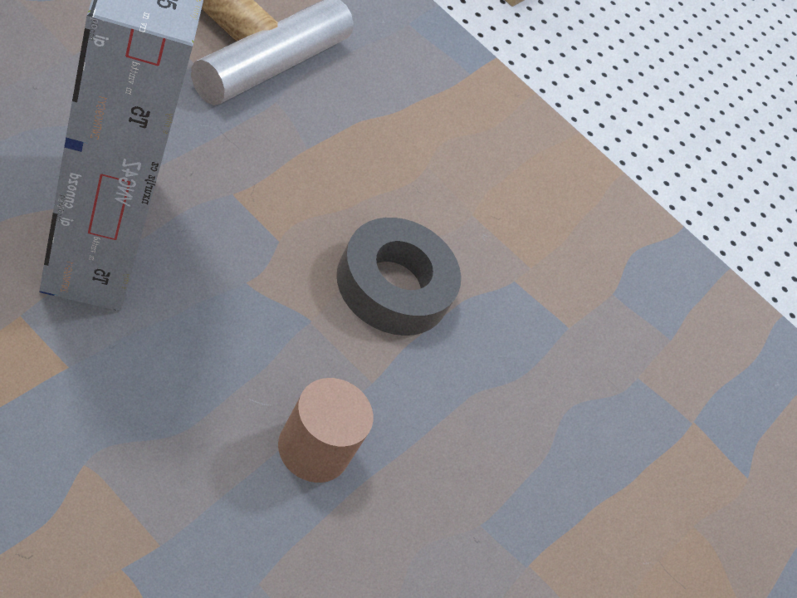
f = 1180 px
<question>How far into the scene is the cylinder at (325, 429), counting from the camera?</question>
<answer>About 530 millimetres.</answer>
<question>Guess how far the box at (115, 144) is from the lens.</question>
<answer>About 480 millimetres.</answer>
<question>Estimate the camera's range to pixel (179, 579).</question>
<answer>About 506 millimetres.</answer>
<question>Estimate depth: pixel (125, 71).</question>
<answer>About 449 millimetres.</answer>
